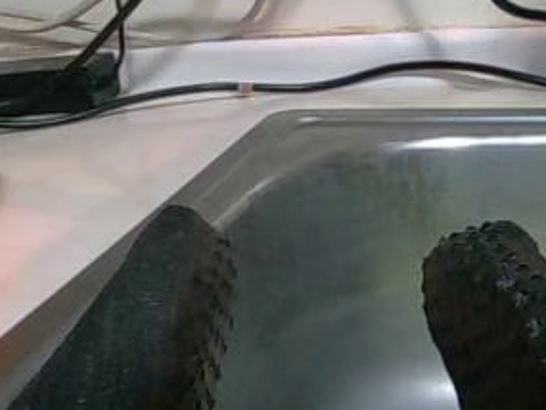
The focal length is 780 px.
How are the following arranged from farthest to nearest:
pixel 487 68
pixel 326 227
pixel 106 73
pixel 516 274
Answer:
pixel 106 73 > pixel 487 68 > pixel 326 227 > pixel 516 274

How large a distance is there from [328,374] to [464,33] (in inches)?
9.73

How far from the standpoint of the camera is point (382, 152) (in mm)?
431

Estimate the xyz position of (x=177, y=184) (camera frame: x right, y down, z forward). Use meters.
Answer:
(-0.049, -0.011, 0.401)

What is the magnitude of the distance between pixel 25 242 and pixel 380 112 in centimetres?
23.0

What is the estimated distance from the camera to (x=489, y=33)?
0.509 meters

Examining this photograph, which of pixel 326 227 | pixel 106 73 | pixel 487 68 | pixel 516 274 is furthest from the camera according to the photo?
pixel 106 73

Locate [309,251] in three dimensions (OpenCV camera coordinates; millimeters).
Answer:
(20, 25, 413)

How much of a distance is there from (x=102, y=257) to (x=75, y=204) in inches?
3.00

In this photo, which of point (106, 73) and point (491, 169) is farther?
point (106, 73)

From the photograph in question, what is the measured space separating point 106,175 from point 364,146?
5.71 inches

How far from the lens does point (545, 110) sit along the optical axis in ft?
1.441

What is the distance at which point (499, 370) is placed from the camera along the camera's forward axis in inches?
3.14

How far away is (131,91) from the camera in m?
0.588

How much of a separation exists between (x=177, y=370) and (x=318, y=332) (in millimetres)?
362

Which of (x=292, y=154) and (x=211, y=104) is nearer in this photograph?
(x=292, y=154)

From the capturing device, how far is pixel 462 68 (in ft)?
1.659

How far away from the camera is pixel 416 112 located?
18.28 inches

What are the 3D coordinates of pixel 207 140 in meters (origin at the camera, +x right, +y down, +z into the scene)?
(-0.039, -0.039, 0.466)

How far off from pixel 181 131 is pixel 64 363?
42.6 cm

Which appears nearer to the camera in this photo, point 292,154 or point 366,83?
point 292,154

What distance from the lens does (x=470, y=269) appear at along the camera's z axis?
0.299 feet

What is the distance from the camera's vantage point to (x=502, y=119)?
0.438 metres
